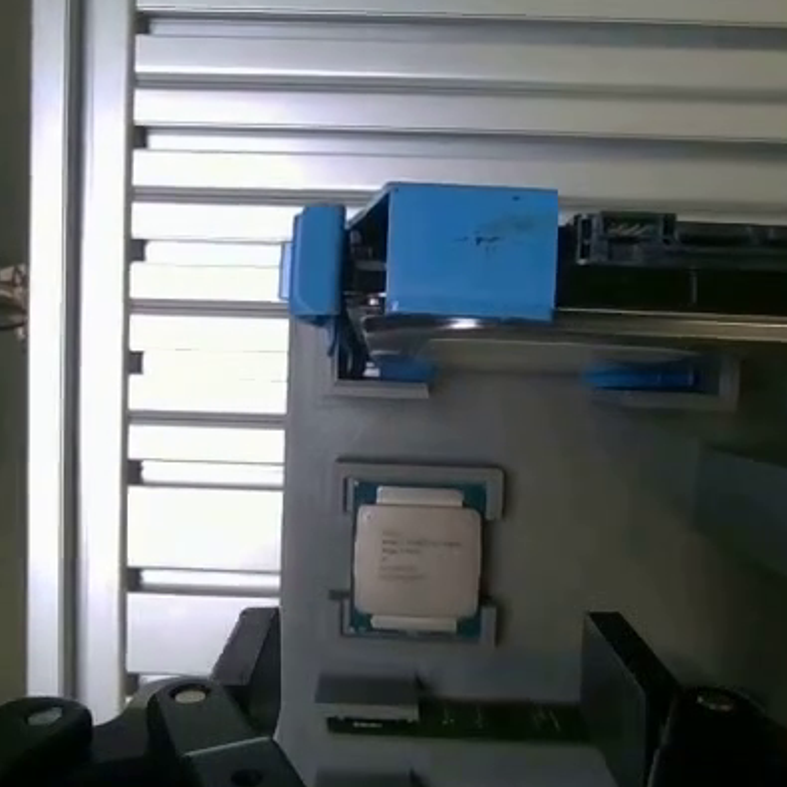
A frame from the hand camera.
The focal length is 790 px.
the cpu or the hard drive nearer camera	the hard drive
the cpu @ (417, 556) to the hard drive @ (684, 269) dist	161 millimetres
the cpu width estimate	43 millimetres
